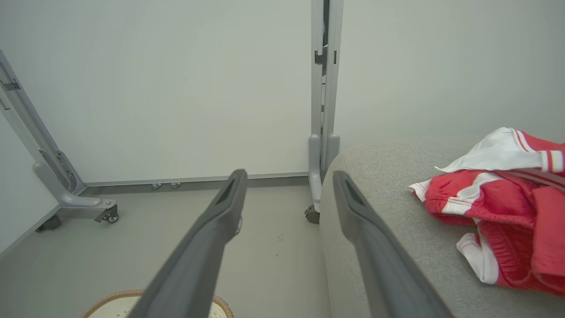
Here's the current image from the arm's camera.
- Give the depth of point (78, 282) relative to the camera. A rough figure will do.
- 0.59 m
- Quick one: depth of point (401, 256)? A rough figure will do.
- 0.06 m
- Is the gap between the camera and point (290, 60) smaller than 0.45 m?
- no
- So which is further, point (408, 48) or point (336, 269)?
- point (408, 48)
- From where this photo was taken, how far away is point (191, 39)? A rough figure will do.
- 0.61 m
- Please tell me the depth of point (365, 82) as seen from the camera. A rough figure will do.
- 0.66 m
